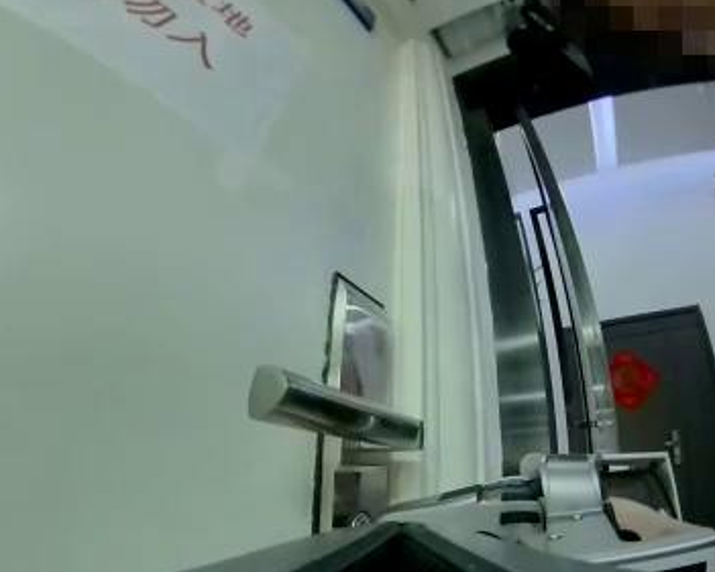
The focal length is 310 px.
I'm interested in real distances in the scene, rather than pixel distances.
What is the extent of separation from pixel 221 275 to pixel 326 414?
4.41 inches

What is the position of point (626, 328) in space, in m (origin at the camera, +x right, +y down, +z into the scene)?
(2.060, 0.199, 1.876)

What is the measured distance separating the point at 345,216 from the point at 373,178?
0.101 m

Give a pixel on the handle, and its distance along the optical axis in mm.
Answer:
[335,406], 125 mm

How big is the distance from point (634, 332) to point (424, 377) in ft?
8.481

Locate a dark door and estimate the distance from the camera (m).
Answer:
[652, 410], 1.551 m

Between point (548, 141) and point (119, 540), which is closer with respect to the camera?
point (119, 540)

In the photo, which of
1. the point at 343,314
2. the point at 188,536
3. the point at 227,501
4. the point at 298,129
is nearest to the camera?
the point at 188,536

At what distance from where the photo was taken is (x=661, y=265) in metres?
1.807

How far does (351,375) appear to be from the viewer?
235 mm

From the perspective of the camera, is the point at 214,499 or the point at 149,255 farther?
the point at 149,255

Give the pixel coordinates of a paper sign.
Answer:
(133, 1)

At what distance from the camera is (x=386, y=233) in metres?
0.362

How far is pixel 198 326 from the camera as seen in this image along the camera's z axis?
16.3cm

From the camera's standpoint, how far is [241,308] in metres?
0.188

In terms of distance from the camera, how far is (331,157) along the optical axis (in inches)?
12.70

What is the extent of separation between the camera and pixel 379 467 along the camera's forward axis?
21.3cm

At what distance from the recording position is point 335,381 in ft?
0.725

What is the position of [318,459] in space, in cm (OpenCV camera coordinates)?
(-2.9, 11.5, 18.5)

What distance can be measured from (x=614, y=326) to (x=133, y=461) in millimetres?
2764
